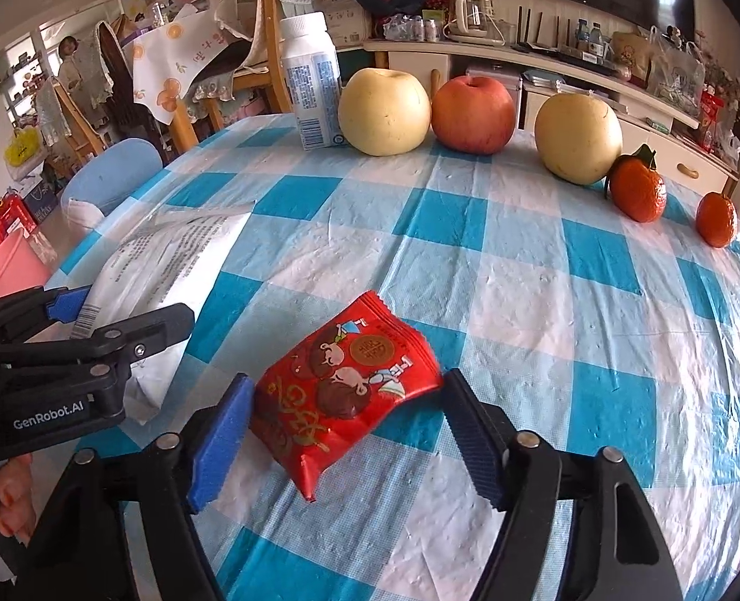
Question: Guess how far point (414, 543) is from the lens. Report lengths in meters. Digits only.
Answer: 0.087

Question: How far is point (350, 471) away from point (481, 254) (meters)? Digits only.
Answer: 0.130

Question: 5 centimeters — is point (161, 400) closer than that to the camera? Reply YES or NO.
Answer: NO

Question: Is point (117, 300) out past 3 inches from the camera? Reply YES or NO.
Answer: YES

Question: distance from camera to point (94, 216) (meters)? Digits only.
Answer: 0.263

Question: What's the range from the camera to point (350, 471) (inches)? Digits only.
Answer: 4.2

